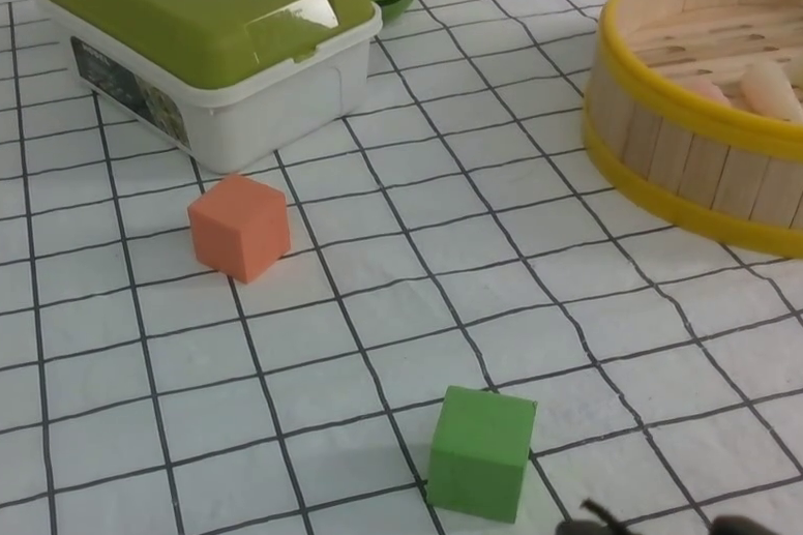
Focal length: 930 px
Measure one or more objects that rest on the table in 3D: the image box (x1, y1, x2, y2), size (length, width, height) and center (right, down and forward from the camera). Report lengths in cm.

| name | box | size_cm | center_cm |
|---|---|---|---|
| green cube | [427, 386, 537, 523] | [3.5, 3.3, 3.4] | [3.0, 7.4, 35.6] |

